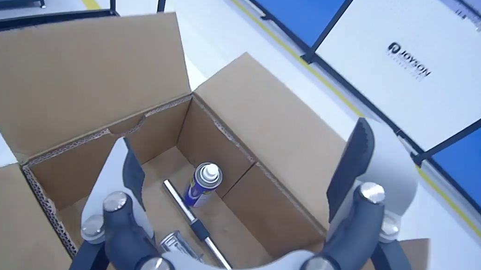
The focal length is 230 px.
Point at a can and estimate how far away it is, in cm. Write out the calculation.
Location: (206, 177)
Opposite edges: (191, 179), (212, 191)
Span in the image = sqrt((212 - 191)^2 + (191 - 179)^2) = 24 px
True span: about 3.6 cm
Depth = focal length * true span / span in the image = 230 * 3.6 / 24 = 34.5 cm
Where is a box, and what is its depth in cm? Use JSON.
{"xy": [62, 90], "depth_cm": 21.9}
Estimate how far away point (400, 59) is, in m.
1.92
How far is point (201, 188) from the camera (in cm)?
32.6
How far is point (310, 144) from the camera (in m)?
0.33
